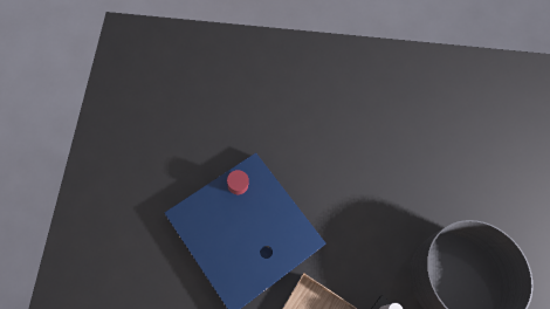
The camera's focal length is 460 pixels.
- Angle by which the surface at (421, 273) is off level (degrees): 89°
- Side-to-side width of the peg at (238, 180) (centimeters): 4 centimetres
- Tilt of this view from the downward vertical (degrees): 22°
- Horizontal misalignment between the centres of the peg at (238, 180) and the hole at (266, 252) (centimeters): 13 centimetres
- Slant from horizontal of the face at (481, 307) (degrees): 0°
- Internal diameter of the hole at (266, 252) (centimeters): 2 centimetres
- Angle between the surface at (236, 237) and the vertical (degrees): 90°
